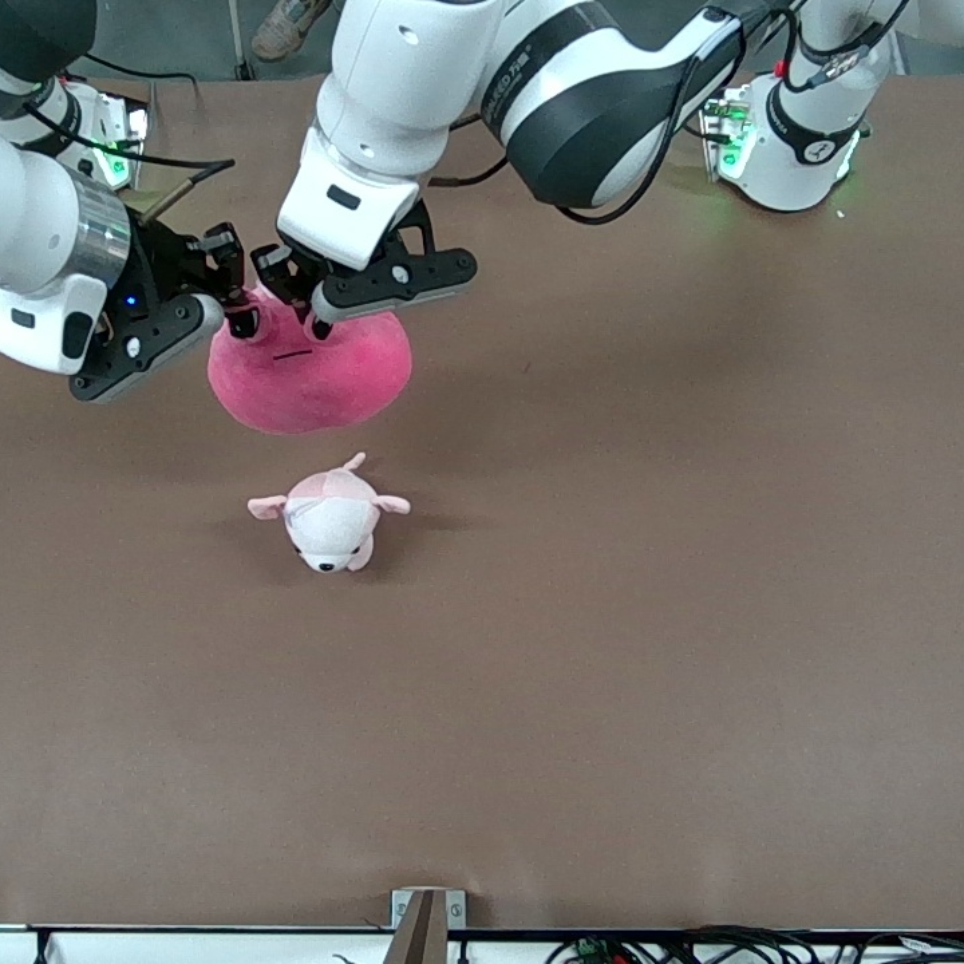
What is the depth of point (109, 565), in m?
1.108
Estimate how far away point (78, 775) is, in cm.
102.0
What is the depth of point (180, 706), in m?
1.047
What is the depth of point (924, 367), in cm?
118.4
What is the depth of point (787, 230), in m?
1.263
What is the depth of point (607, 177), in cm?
52.8
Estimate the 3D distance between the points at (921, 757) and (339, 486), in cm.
73.4
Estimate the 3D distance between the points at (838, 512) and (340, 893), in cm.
75.5
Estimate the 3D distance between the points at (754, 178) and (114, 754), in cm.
114.2
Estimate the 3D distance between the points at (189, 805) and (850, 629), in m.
0.807
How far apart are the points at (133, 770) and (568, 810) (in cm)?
50.2
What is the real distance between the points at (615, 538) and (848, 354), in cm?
42.5
